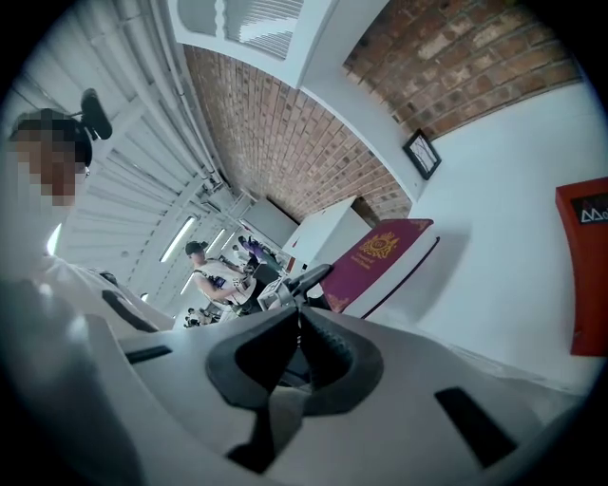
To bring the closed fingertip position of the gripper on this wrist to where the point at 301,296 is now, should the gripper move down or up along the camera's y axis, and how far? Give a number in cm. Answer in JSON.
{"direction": "down", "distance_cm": 6.6}

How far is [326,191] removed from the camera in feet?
4.057

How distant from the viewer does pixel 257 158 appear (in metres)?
1.431

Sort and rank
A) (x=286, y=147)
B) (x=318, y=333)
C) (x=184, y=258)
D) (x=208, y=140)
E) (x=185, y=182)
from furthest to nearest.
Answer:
(x=184, y=258) → (x=185, y=182) → (x=208, y=140) → (x=286, y=147) → (x=318, y=333)

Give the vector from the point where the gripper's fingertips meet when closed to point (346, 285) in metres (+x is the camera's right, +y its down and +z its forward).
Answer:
(0.075, 0.020, 0.118)

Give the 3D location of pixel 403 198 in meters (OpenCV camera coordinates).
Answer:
(0.606, -0.258, 0.764)

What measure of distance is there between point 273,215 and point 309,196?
106.9cm

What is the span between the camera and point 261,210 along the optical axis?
234.7 centimetres

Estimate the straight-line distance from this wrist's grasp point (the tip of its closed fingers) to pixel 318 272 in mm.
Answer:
194

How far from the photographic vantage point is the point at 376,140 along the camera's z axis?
1.158ft

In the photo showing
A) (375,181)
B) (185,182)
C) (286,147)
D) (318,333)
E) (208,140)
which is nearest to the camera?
(318,333)

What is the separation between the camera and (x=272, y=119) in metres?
0.815

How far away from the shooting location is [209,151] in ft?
5.759

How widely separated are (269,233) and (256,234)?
0.744ft

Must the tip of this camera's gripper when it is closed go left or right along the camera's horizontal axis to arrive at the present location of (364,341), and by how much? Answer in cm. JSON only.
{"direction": "right", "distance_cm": 3.7}

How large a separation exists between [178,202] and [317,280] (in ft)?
10.792

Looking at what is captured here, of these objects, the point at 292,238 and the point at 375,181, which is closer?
the point at 375,181

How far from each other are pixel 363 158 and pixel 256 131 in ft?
3.075

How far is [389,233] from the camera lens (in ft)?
0.799

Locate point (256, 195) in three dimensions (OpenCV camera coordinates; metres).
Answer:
(-0.955, -0.906, 2.688)

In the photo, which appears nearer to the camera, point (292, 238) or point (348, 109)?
point (348, 109)

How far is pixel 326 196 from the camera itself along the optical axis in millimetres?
1309

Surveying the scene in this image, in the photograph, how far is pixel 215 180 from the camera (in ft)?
8.190

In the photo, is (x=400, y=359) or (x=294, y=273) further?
(x=294, y=273)

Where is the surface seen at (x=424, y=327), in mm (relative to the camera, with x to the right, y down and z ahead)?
(218, 157, 194)

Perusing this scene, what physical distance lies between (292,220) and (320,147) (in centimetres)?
167.9

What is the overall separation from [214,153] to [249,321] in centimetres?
272.9
